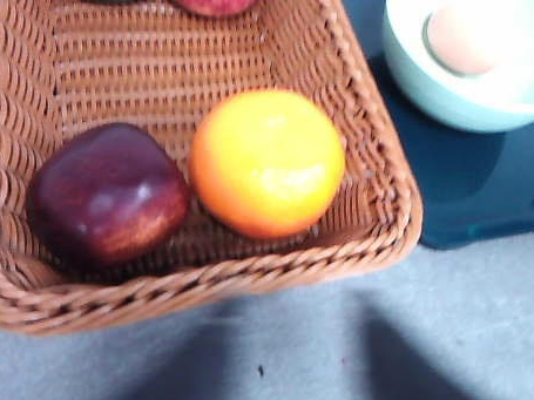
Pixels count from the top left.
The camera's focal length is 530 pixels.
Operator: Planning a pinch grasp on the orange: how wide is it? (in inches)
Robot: 2.9
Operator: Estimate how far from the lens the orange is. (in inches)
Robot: 9.5
